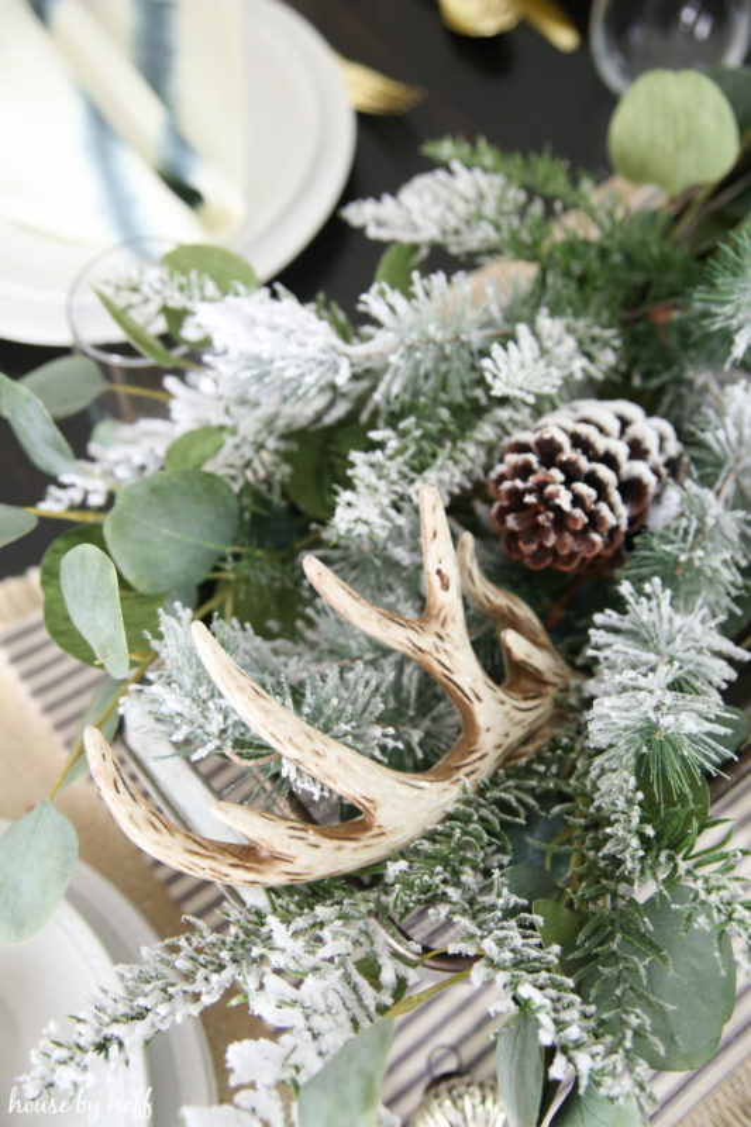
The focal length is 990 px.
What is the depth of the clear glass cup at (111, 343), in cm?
46.9
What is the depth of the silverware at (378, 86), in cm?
70.4
